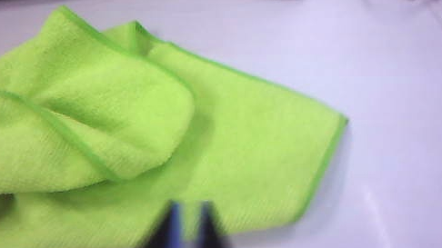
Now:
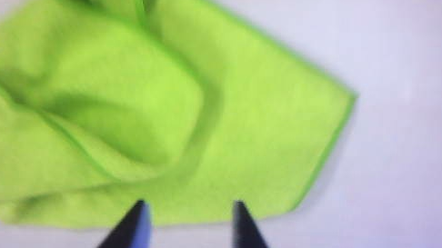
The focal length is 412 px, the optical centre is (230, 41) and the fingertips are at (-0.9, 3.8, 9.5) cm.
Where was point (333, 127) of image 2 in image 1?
[329, 135]
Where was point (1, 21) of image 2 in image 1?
out of view
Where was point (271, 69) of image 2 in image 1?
[259, 97]
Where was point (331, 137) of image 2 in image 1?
[329, 143]
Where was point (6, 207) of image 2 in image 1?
out of view
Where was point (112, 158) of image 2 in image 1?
[102, 143]
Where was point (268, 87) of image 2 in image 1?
[259, 111]
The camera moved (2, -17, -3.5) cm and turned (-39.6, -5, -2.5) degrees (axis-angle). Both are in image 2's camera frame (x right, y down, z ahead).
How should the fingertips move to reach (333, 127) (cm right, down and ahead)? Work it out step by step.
In image 1: (329, 135)
Lens distortion: small
With the camera's turn undone = (329, 135) rotated by (39.6, 5, 2.5) degrees = (382, -162)
Disparity in y = -162 − 127 = -289 px
Pixels from centre = -162 − 41 = -203 px
Depth = (focal length × move down − pixels from centre × move ahead) / disparity = (412 × (-17) − (-203) × (-3.5)) / (-289) = (-7004 − 710.5) / (-289) = -7714.5 / (-289) = 26.7 cm
Right of the camera = (x − centre x) × depth / focal length = (333 − 230) × 26.7 / 412 = 6.7 cm
Down from the camera = (y − centre y) × depth / focal length = (127 − 41) × 26.7 / 412 = 5.6 cm
From the fingertips = (right, down, depth) − fingertips = (6.7, 5.6, 26.7) − (-0.9, 3.8, 9.5) = (7.6, 1.8, 17.2) cm
Between the fingers? no
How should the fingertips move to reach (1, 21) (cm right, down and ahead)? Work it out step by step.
In image 1: out of view, so can't triangulate
Estimated depth ≈ 27.3 cm
Right of the camera = (x − centre x) × depth / focal length = (1 − 230) × 27.3 / 412 = -15.2 cm
Down from the camera = (y − centre y) × depth / focal length = (21 − 41) × 27.3 / 412 = -1.3 cm
From the fingertips = (right, down, depth) − fingertips = (-15.2, -1.3, 27.3) − (-0.9, 3.8, 9.5) = (-14.3, -5.1, 17.8) cm
Between the fingers? no
